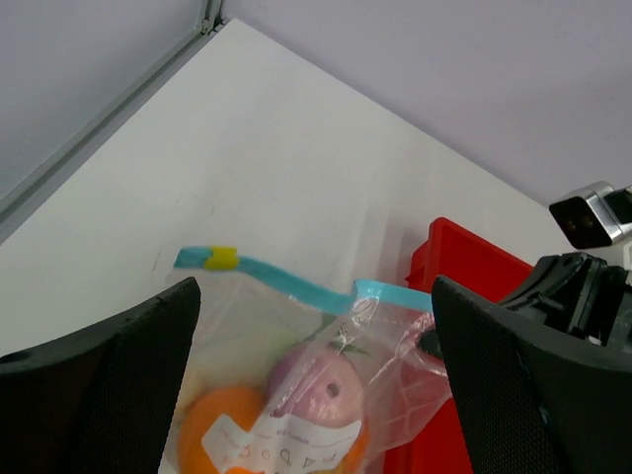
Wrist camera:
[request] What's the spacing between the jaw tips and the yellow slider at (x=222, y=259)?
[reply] That's about 29.6 centimeters.
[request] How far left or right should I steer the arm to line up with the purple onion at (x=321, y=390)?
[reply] That's 0.3 centimeters to the right.
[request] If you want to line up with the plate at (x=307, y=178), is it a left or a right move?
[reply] This image doesn't seem to have a plate in it.
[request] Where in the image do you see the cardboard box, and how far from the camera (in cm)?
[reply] I can't spot any cardboard box.
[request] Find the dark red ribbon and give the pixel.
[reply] This image doesn't seem to have a dark red ribbon in it.
